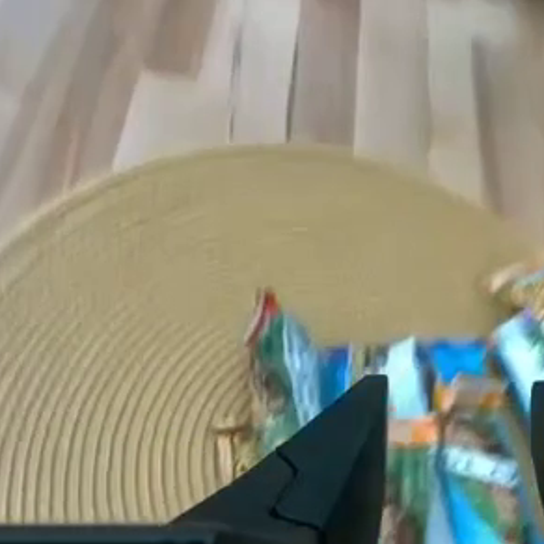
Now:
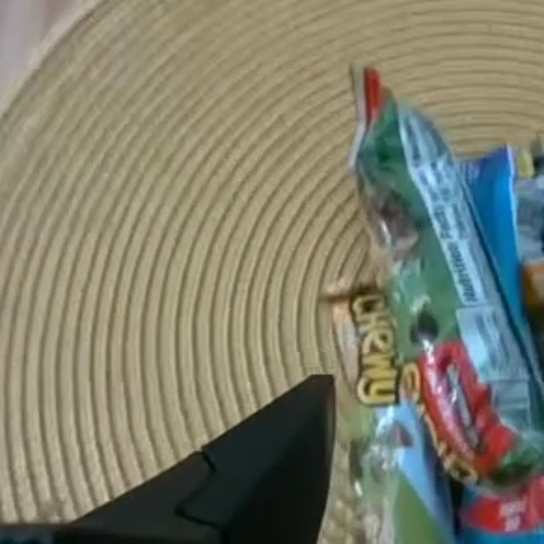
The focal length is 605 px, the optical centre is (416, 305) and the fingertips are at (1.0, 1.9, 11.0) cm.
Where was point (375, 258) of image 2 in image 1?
[254, 409]
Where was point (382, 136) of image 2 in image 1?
[270, 335]
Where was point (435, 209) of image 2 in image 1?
[297, 385]
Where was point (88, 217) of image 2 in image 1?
[45, 348]
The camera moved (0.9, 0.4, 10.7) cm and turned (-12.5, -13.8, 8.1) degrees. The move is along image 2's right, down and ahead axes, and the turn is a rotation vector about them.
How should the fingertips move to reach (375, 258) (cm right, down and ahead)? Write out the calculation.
In image 1: (254, 409)
Lens distortion: small
Without the rotation = (254, 409) rotated by (12.5, 13.8, -8.1) degrees = (411, 285)
Shift in x = 411 - 375 = 36 px
Pixels from centre = 411 - 416 = -5 px
Depth = (focal length * move right - pixels from centre * move ahead) / shift = (605 * 0.9 - (-5) * 10.7) / 36 = (544.5 - (-53.5)) / 36 = 598 / 36 = 16.6 cm
Right of the camera = (x - centre x) * depth / focal length = (375 - 416) * 16.6 / 605 = -1.1 cm
Down from the camera = (y - centre y) * depth / focal length = (258 - 305) * 16.6 / 605 = -1.3 cm
Offset = (right, down, depth) - fingertips = (-1.1, -1.3, 16.6) - (1.0, 1.9, 11.0) = (-2.1, -3.2, 5.6) cm
Between the fingers? no
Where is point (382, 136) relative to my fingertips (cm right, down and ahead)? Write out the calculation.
In image 1: (270, 335)
Lens distortion: small
Without the rotation = (270, 335) rotated by (12.5, 13.8, -8.1) degrees = (414, 213)
Shift in y = 213 - 136 = 77 px
Pixels from centre = 213 - 305 = -92 px
Depth = (focal length * move down - pixels from centre * move ahead) / shift = (605 * 0.4 - (-92) * 10.7) / 77 = (242 - (-984.4)) / 77 = 1226.4 / 77 = 15.9 cm
Right of the camera = (x - centre x) * depth / focal length = (382 - 416) * 15.9 / 605 = -0.9 cm
Down from the camera = (y - centre y) * depth / focal length = (136 - 305) * 15.9 / 605 = -4.4 cm
Offset = (right, down, depth) - fingertips = (-0.9, -4.4, 15.9) - (1.0, 1.9, 11.0) = (-1.9, -6.3, 4.9) cm
Between the fingers? no
